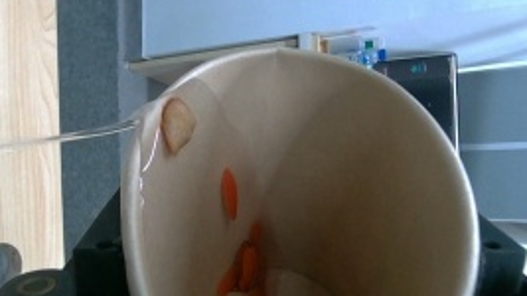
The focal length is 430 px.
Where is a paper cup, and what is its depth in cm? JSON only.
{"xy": [376, 168], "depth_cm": 9.9}
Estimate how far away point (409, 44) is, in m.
1.502
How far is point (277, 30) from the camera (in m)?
1.432
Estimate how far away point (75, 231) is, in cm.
135.6
